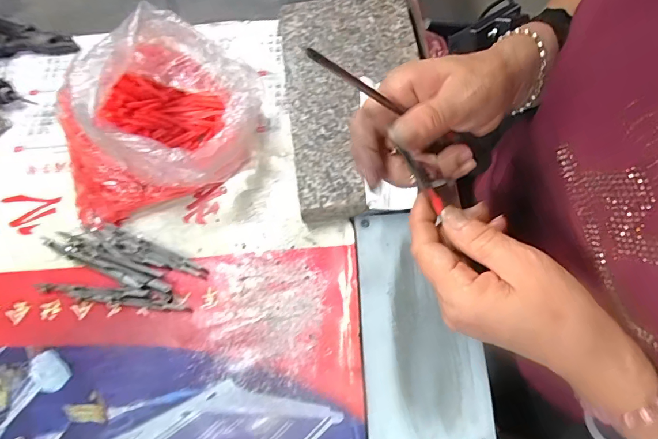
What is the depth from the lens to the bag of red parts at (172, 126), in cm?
35.9
